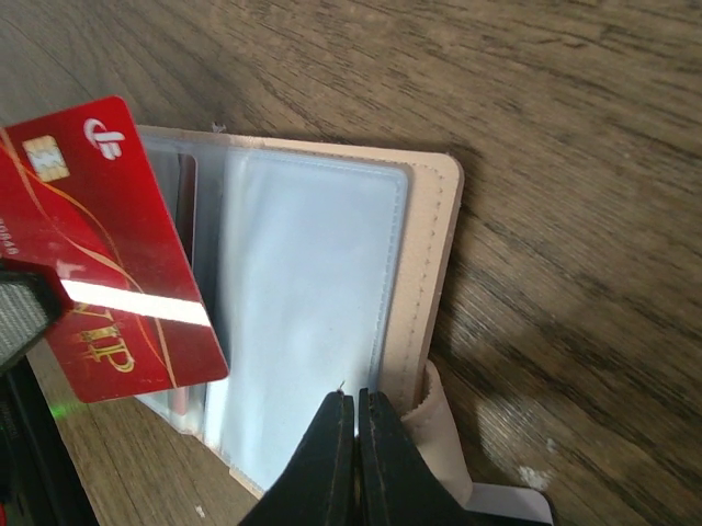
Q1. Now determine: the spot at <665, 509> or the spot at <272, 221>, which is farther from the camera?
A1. Seen from the camera, of the spot at <665, 509> and the spot at <272, 221> the further one is the spot at <272, 221>.

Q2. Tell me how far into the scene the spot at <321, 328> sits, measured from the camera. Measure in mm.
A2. The z-distance from the camera to the spot at <321, 328> is 107 mm.

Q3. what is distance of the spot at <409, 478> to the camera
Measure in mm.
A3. From the viewpoint of this photo, the spot at <409, 478> is 57 mm away.

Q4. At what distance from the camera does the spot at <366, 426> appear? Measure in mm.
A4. The spot at <366, 426> has a depth from the camera of 77 mm.

